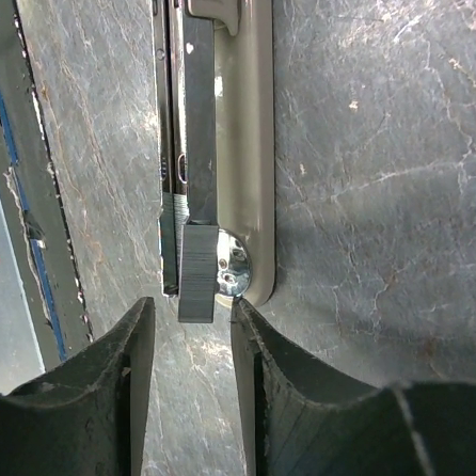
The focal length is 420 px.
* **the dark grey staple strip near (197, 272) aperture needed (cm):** 1.3
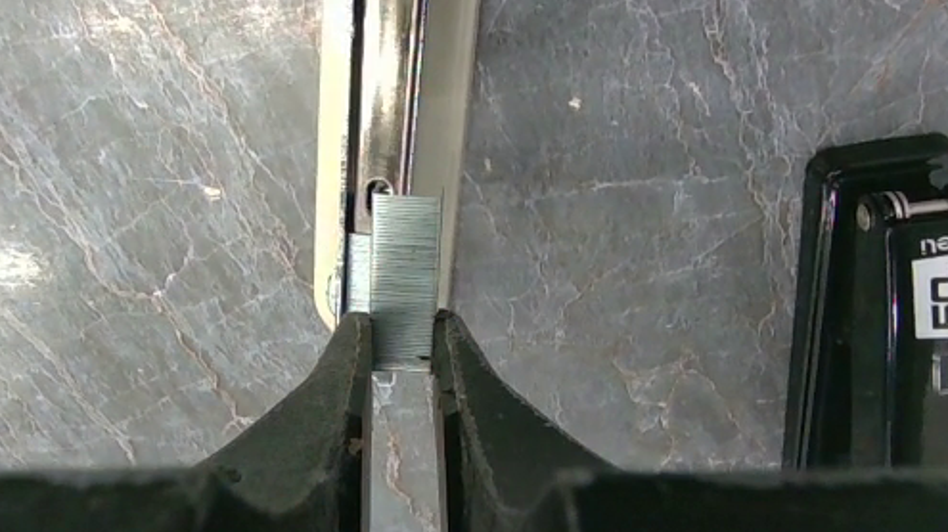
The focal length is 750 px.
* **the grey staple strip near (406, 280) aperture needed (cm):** 1.3
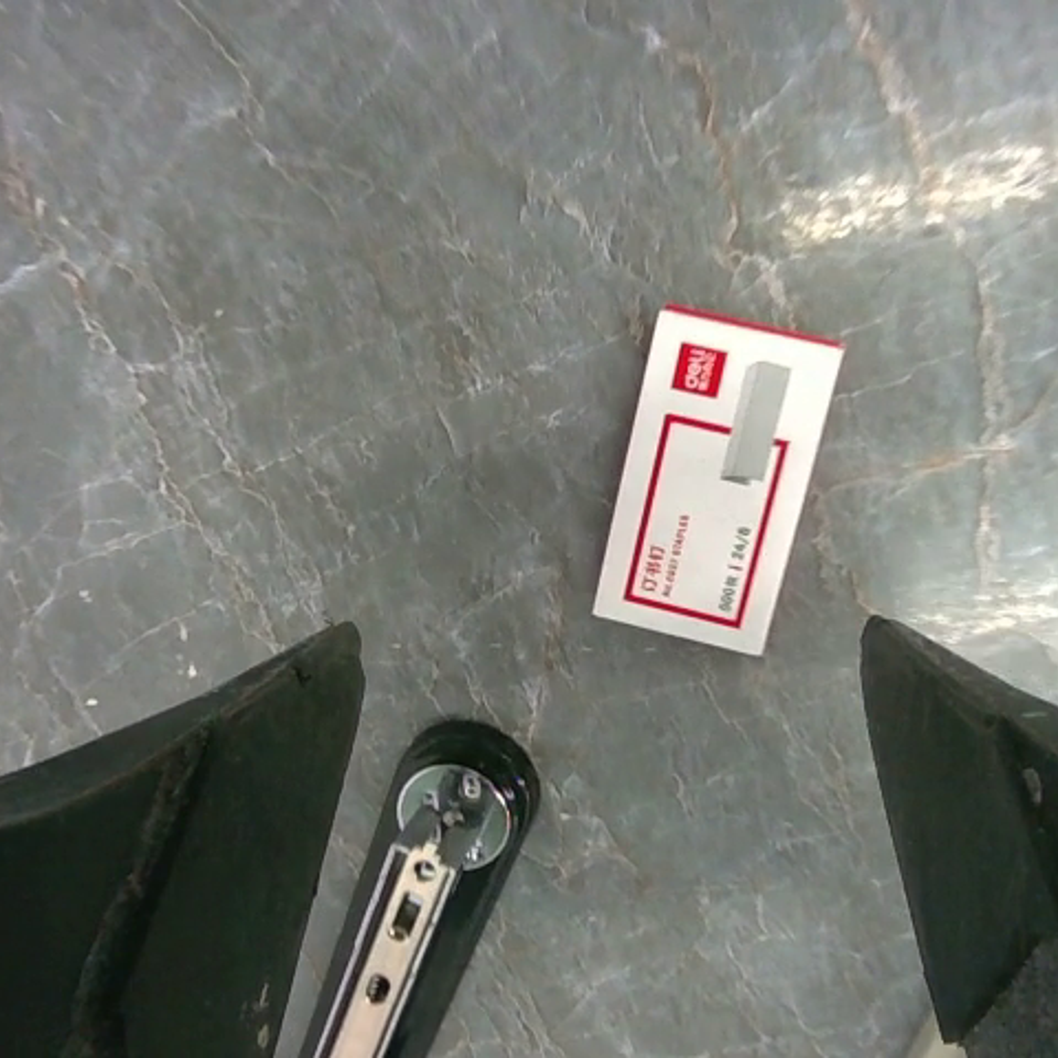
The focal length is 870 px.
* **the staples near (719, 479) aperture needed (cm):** 3.9
